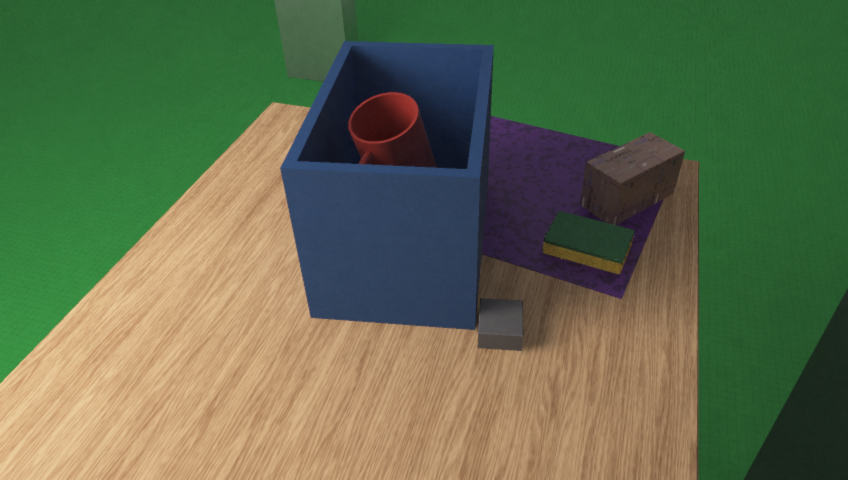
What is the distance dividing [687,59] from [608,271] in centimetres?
273.7

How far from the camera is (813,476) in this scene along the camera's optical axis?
111.7 centimetres

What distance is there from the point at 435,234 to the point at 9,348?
5.799 feet

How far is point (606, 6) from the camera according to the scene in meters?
3.74

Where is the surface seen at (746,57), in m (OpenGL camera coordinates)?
(1.560, 0.883, -3.213)

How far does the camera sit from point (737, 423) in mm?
1677

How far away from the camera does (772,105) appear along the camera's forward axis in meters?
2.86

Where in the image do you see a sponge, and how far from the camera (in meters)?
(588, 242), 0.861 meters

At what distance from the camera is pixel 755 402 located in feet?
5.65

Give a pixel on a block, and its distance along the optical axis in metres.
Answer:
(500, 324), 0.758 metres

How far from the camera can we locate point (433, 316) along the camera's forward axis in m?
0.78

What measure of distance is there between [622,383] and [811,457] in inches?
25.58

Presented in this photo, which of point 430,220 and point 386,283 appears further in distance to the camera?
point 386,283

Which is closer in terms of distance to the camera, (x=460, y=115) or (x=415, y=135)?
(x=415, y=135)

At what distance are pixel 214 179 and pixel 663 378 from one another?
28.04 inches

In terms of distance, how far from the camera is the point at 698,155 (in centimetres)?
258.9

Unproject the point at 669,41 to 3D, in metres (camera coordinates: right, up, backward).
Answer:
(1.247, 1.008, -3.372)

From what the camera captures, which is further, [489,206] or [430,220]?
[489,206]

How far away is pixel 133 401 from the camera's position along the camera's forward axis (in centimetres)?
72.4
